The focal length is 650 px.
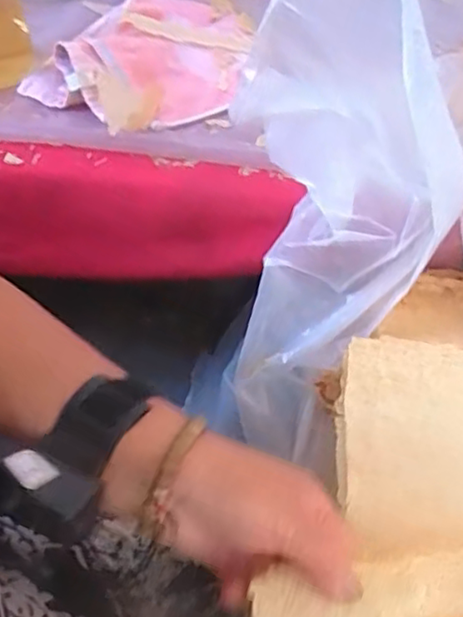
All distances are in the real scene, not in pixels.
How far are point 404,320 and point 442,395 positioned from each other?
0.104m

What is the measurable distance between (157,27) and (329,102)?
0.982ft

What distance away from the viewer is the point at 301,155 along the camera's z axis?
0.563 m

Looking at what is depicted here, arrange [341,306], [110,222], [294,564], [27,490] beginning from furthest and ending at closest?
[110,222], [341,306], [294,564], [27,490]

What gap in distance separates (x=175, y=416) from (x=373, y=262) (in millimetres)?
248

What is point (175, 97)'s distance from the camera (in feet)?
2.301

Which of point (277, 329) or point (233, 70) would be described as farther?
point (233, 70)

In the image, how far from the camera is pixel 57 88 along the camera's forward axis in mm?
688

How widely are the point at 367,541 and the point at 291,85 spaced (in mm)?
380

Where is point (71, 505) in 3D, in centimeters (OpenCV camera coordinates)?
(-7.7, 9.6, 31.3)

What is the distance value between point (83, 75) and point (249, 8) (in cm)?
28.0

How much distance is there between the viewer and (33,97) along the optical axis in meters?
0.695

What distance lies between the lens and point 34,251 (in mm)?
644

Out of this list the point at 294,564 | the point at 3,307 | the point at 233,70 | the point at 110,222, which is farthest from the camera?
the point at 233,70

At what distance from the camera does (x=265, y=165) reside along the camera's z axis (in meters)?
0.641

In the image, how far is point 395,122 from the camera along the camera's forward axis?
0.530 meters

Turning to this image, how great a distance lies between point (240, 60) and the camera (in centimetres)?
73.8

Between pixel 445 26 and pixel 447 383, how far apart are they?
1.879 ft

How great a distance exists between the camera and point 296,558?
0.346 meters

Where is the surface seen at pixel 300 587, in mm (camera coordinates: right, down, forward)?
(38, 154, 345)

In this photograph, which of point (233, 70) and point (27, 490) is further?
point (233, 70)

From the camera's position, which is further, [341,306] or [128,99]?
[128,99]

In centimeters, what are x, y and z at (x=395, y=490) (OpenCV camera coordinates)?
(11.1, 12.3, 42.4)
